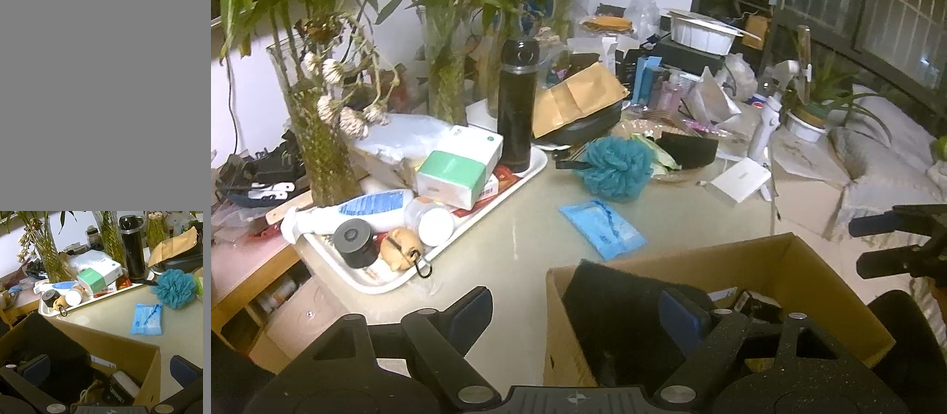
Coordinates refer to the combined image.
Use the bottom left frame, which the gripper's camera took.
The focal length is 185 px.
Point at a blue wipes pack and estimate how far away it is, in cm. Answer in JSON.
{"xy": [146, 319], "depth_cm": 48.5}
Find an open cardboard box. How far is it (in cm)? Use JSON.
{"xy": [126, 350], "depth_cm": 24.6}
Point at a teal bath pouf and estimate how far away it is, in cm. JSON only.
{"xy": [176, 288], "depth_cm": 46.7}
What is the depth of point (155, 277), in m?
0.663
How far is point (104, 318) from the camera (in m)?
0.544
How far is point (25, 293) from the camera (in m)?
1.005
